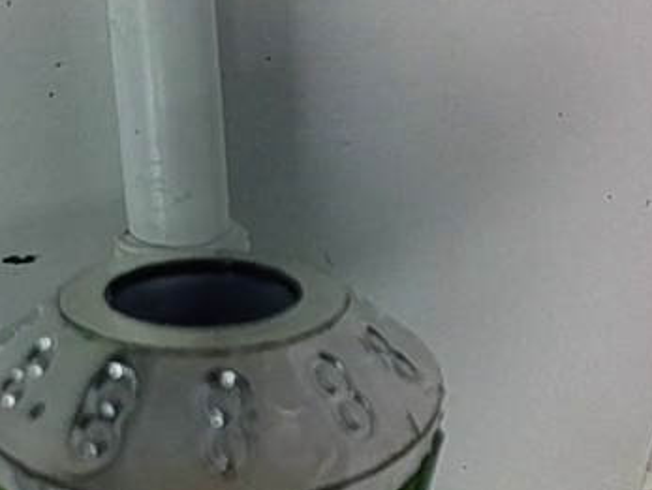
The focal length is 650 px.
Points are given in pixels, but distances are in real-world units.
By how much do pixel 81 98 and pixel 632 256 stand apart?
1.017 feet

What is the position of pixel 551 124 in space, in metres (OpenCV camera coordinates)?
(0.099, -0.051, 0.269)

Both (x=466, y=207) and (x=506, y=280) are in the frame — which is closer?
(x=466, y=207)

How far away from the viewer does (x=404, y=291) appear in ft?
0.783

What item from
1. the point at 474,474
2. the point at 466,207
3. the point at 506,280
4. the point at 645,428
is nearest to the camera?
the point at 466,207

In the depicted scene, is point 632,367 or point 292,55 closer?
point 292,55

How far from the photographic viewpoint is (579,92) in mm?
277

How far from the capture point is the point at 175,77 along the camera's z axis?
5.93 inches

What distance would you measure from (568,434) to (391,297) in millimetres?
196

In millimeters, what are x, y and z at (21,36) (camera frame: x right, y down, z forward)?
(-72, -51, 138)

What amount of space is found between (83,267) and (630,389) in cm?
37.1

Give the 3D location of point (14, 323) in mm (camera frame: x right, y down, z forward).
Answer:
(-80, 21, 153)

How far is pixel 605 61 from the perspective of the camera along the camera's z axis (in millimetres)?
285

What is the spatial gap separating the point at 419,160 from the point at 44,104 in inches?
5.10

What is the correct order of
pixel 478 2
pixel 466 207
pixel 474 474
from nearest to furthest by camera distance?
pixel 478 2 < pixel 466 207 < pixel 474 474

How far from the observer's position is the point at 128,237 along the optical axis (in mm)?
167

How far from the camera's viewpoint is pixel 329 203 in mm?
207

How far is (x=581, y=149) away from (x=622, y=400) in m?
0.198

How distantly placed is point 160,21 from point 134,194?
45mm

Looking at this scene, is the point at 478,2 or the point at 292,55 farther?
the point at 478,2

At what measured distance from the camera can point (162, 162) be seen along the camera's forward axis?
156 mm

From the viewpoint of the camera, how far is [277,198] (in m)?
0.194

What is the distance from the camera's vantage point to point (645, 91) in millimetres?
316
